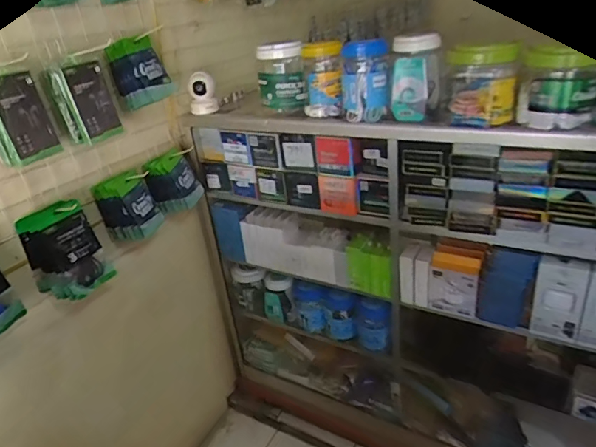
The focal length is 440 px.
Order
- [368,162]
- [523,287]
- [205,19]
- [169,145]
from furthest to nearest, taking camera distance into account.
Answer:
[205,19], [169,145], [368,162], [523,287]

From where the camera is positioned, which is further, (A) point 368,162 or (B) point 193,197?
(B) point 193,197

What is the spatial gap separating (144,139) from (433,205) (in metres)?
0.81

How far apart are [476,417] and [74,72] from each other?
51.05 inches

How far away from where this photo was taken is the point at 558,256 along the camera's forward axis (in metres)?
0.83

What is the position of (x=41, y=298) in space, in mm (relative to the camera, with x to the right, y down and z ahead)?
(-639, 186, 1091)

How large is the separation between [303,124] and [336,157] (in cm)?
11.8

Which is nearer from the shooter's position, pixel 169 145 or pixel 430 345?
pixel 430 345

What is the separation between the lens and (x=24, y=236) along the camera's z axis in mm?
931

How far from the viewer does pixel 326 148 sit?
3.444 feet

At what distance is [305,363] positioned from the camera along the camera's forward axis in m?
1.51

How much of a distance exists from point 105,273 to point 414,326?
2.596 ft

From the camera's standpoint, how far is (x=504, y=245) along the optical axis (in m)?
0.88

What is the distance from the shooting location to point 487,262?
924 mm

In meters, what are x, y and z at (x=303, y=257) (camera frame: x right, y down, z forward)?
(0.015, 0.096, 1.233)

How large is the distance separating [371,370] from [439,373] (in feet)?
0.91

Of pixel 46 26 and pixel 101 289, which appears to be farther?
pixel 101 289

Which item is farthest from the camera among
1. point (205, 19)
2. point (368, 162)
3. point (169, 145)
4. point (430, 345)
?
point (205, 19)

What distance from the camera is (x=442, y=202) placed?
3.021 feet

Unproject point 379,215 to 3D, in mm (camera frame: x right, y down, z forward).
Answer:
(196, -20, 1045)

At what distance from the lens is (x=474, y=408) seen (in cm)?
117.3

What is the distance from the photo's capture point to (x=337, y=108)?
1.03 meters

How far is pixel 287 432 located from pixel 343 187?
1115mm
